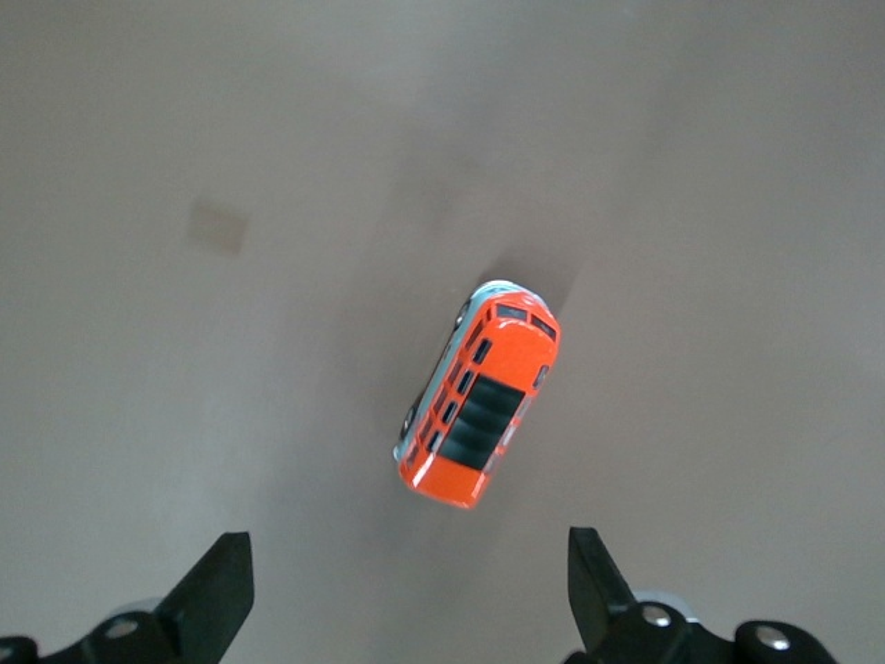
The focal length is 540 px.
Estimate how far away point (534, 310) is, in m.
0.279
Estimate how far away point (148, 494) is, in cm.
32.5
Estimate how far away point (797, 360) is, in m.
0.341
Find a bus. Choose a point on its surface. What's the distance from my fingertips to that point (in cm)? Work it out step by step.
Where the fingertips would meet: pixel (413, 540), depth ≈ 16.4 cm
Bus: pixel (479, 394), depth ≈ 27.0 cm
Forward = object depth - fingertip depth = 27.0 - 16.4 = 10.6 cm
Right of the fingertips ≈ 2.7 cm
Down from the fingertips ≈ -3.4 cm
Straight-line distance = √(forward² + right² + down²) = √(10.6² + 2.7² + (-3.4)²) = 11.5 cm
